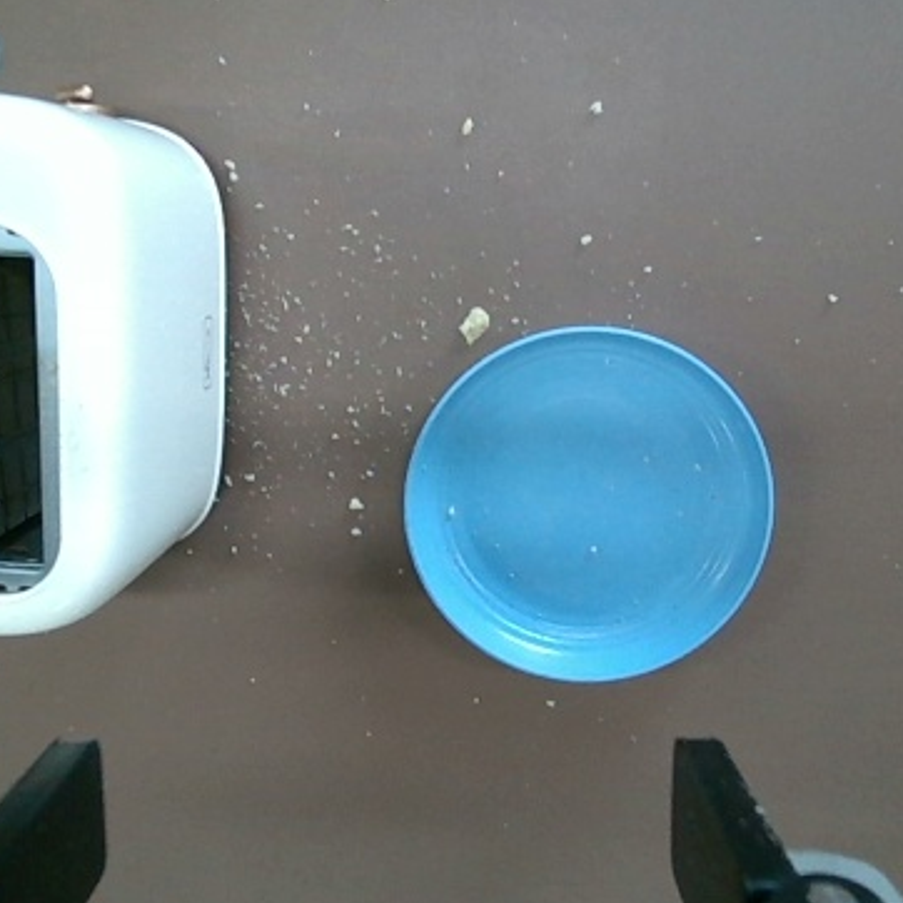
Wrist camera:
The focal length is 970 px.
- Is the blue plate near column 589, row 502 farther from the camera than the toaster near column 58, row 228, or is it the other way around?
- the blue plate
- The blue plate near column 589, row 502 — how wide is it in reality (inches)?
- 7.8 inches
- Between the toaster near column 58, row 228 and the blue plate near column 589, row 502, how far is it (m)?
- 0.309 meters
